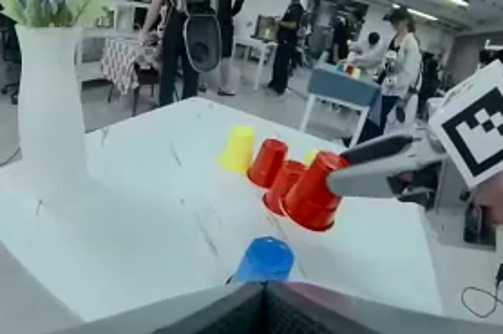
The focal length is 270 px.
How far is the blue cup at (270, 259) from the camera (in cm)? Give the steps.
Real size ≈ 5.1 cm
Opposite edges: (241, 259), (294, 259)
Size in the image = 294 - 241 = 53 px
Distance = focal length × real size / size in the image = 270 × 5.1 / 53 = 26.0 cm
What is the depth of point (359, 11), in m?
4.881
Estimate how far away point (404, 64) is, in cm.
239.7
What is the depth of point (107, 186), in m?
0.396
